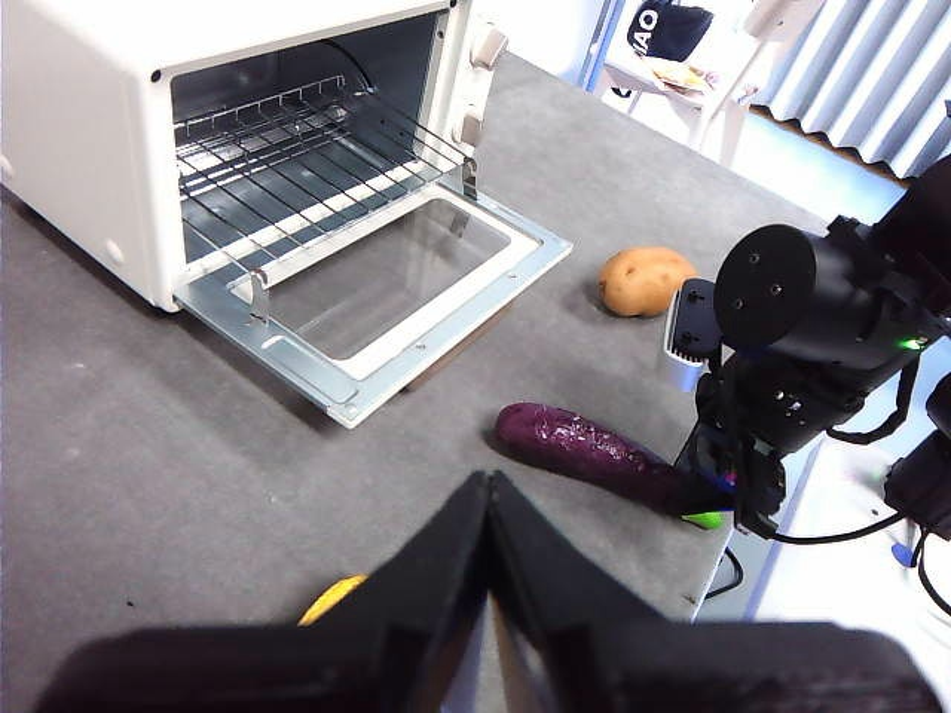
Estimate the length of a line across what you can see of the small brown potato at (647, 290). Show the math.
Actual span ≈ 6.1 cm
Edge pixels: (647, 247), (647, 315)
Span in pixels = 315 - 247 = 68 px
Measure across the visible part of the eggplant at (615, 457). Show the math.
Actual span ≈ 3.8 cm
Edge pixels: (604, 488), (622, 438)
Span in pixels = sqrt((622 - 604)^2 + (488 - 438)^2) = 53 px
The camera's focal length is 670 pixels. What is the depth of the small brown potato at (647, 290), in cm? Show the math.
Distance from the camera = focal length * actual span / span in pixels = 670 * 6.1 / 68 = 60.1 cm
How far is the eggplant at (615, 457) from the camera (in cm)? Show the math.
Distance from the camera = focal length * actual span / span in pixels = 670 * 3.8 / 53 = 48.0 cm
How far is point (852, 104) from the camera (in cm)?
291.0
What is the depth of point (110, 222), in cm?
43.3
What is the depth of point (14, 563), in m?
0.355
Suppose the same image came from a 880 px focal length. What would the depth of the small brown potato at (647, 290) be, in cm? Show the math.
Distance from the camera = focal length * actual span / span in pixels = 880 * 6.1 / 68 = 78.9 cm
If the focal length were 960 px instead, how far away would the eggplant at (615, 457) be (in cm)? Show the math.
Distance from the camera = focal length * actual span / span in pixels = 960 * 3.8 / 53 = 68.8 cm
